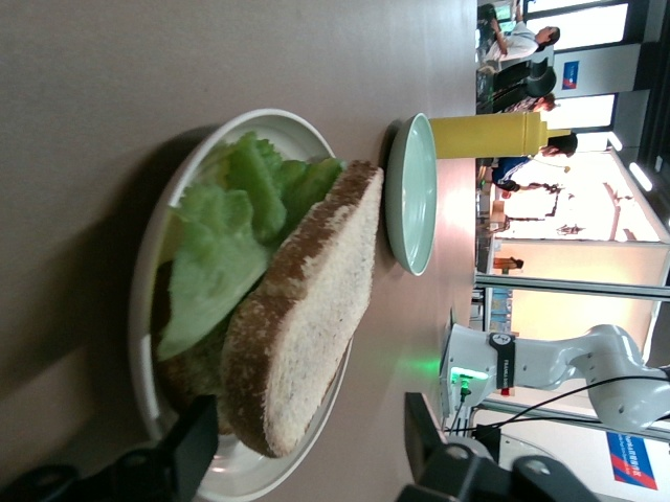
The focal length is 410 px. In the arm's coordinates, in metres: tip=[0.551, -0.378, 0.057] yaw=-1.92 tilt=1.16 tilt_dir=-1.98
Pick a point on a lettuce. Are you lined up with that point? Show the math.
Lettuce: pixel (225, 246)
Where the gripper would land if it went straight down: (306, 407)
Gap right in the image ≈ -0.021 m
Gap up in the image ≈ 0.068 m
Image right, in the arm's axes = (cos(yaw), sin(yaw)) = (cos(-1.92), sin(-1.92)) = (-0.342, -0.940)
Image up, in the arm's axes = (-sin(yaw), cos(yaw)) = (0.940, -0.342)
Move = gap right × image right + gap up × image up = -0.021 × (-0.342, -0.940) + 0.068 × (0.940, -0.342) = (0.071, -0.004) m
New position = tip + move = (0.551, -0.378) + (0.071, -0.004) = (0.622, -0.382) m
Length of the move = √(0.071² + (-0.004)²) = 0.071 m
Lined up (within 0.02 m)? 0.071 ≥ 0.02, so no
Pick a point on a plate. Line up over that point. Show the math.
Plate: pixel (147, 302)
Where the gripper would land if it went straight down: (306, 407)
Gap right in the image ≈ -0.040 m
Gap up in the image ≈ 0.050 m
Image right, in the arm's axes = (cos(yaw), sin(yaw)) = (cos(-1.92), sin(-1.92)) = (-0.342, -0.940)
Image up, in the arm's axes = (-sin(yaw), cos(yaw)) = (0.940, -0.342)
Move = gap right × image right + gap up × image up = -0.040 × (-0.342, -0.940) + 0.050 × (0.940, -0.342) = (0.061, 0.021) m
New position = tip + move = (0.551, -0.378) + (0.061, 0.021) = (0.612, -0.357) m
Length of the move = √(0.061² + 0.021²) = 0.065 m
Lined up already (within 0.02 m)? 0.065 ≥ 0.02, so no
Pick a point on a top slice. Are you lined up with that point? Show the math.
Top slice: pixel (310, 302)
Where the gripper would land if it went straight down: (306, 407)
Gap right in the image ≈ -0.003 m
Gap up in the image ≈ 0.046 m
Image right, in the arm's axes = (cos(yaw), sin(yaw)) = (cos(-1.92), sin(-1.92)) = (-0.342, -0.940)
Image up, in the arm's axes = (-sin(yaw), cos(yaw)) = (0.940, -0.342)
Move = gap right × image right + gap up × image up = -0.003 × (-0.342, -0.940) + 0.046 × (0.940, -0.342) = (0.044, -0.013) m
New position = tip + move = (0.551, -0.378) + (0.044, -0.013) = (0.595, -0.391) m
Length of the move = √(0.044² + (-0.013)²) = 0.046 m
Lined up (within 0.02 m)? 0.046 ≥ 0.02, so no
